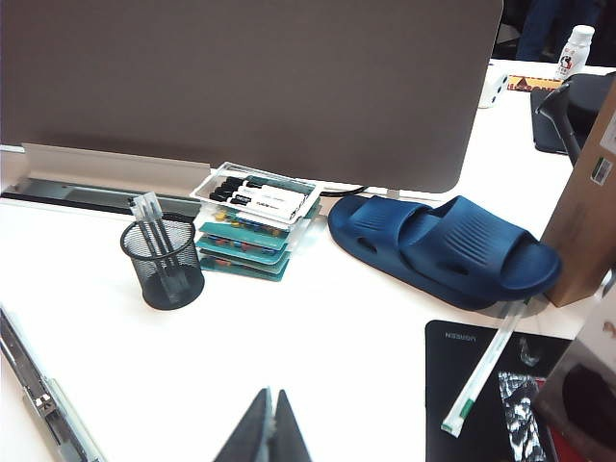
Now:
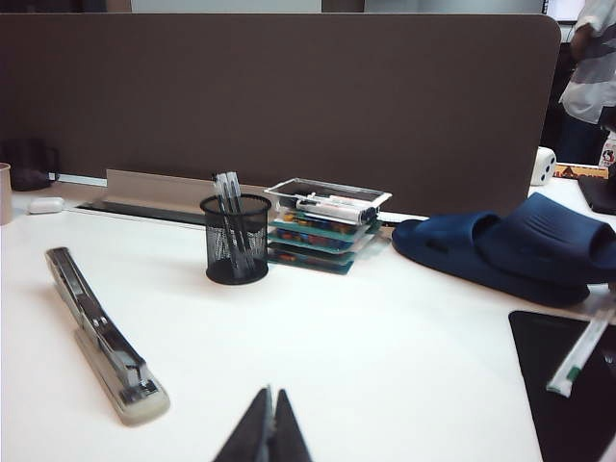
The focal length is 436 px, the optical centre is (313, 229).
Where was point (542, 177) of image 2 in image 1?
[492, 99]
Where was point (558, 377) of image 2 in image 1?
[453, 413]
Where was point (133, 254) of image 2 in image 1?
[66, 271]
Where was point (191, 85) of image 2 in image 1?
[92, 48]
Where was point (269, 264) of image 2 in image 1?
[205, 272]
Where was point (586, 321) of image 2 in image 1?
[493, 330]
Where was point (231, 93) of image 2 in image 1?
[141, 58]
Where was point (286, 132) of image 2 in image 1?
[211, 101]
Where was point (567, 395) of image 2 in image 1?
[457, 434]
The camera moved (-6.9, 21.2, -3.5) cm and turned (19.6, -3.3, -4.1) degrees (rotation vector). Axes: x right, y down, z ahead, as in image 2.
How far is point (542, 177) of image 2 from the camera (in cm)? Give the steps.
Match in image 1: (492, 99)
Lens distortion: small
Corrected for the turn = (492, 99) rotated by (-19.6, 3.3, 4.1) degrees = (519, 264)
Disparity in y = 264 - 177 = 87 px
Pixels from centre = 264 - 229 = 35 px
Depth = (focal length * move down - pixels from centre * move ahead) / disparity = (436 * 21.2 - 35 * (-3.5)) / 87 = (9243.2 - (-122.5)) / 87 = 9365.7 / 87 = 107.7 cm
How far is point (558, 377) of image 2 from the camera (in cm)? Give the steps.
Match in image 1: (453, 413)
Lens distortion: small
Corrected for the turn = (453, 413) rotated by (-19.6, 3.3, 4.1) degrees = (498, 651)
Disparity in y = 651 - 377 = 274 px
Pixels from centre = 651 - 229 = 422 px
Depth = (focal length * move down - pixels from centre * move ahead) / disparity = (436 * 21.2 - 422 * (-3.5)) / 274 = (9243.2 - (-1477)) / 274 = 10720.2 / 274 = 39.1 cm
